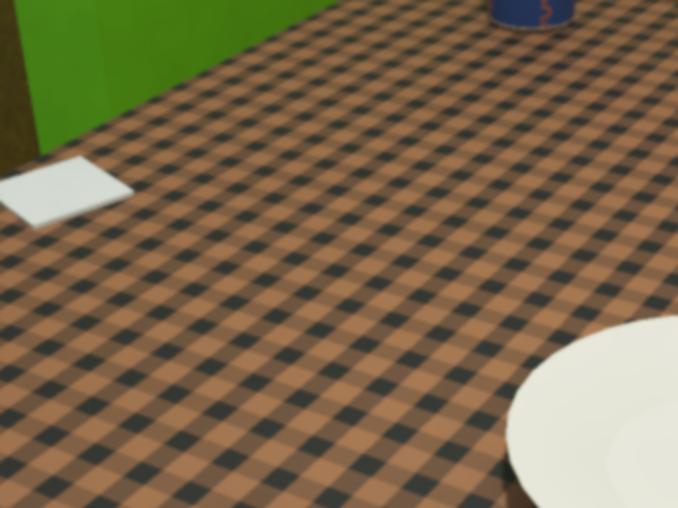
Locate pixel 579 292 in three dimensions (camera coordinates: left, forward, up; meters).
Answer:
(-0.100, 0.577, -0.016)

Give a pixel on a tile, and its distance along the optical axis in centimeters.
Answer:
(57,192), 67.5 centimeters

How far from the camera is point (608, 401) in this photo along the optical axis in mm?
492

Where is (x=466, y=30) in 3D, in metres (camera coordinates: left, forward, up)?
(-0.077, 0.855, 0.136)

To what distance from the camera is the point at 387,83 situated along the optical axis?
2.578 ft

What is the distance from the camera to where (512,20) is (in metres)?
0.841

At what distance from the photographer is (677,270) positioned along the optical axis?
589mm

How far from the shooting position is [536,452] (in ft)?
1.502

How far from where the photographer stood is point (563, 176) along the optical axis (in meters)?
0.673

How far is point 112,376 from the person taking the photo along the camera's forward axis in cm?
53.7

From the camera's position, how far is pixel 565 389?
49.1 centimetres
